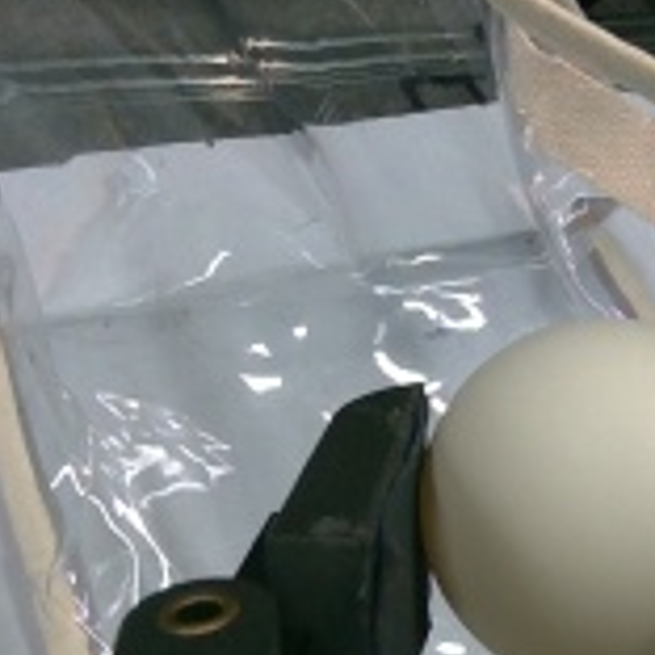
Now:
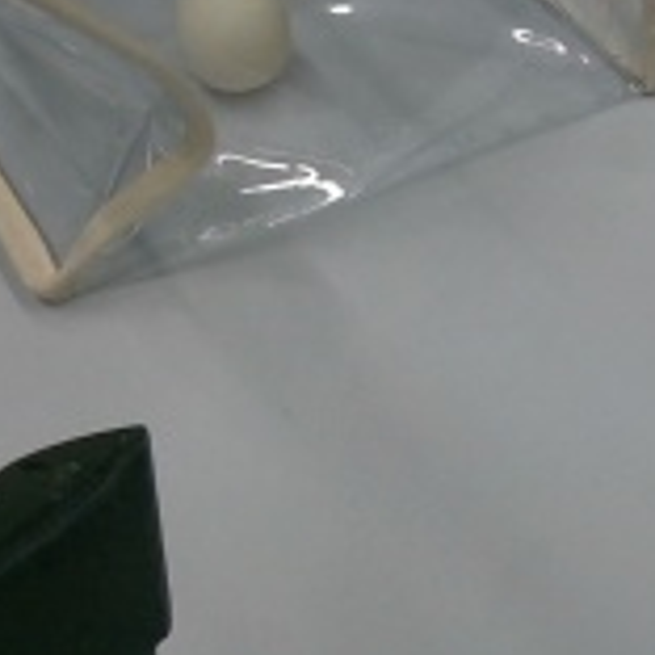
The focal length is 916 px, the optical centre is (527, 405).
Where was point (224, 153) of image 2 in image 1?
out of view
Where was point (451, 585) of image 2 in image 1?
out of view
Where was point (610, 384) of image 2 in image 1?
out of view
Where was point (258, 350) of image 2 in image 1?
out of view
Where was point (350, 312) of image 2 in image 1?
out of view
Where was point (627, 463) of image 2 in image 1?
out of view
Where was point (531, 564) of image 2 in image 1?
out of view
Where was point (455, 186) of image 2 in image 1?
out of view
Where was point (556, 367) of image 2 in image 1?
out of view
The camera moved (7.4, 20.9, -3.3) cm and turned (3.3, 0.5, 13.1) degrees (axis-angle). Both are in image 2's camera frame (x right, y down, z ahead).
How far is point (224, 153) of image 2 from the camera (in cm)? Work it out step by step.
Same point in image 1: out of view, so can't triangulate
Depth: about 31.2 cm
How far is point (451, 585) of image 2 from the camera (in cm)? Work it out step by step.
Same point in image 1: out of view, so can't triangulate
Depth: about 23.9 cm
